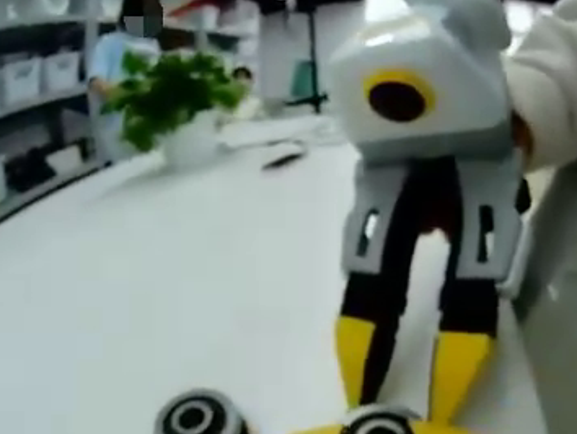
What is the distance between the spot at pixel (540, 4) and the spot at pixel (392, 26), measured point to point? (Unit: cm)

583cm

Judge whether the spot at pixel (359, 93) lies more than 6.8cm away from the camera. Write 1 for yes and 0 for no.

1

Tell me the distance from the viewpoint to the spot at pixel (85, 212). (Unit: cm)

62cm

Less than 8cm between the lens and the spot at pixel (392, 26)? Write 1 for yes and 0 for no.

0

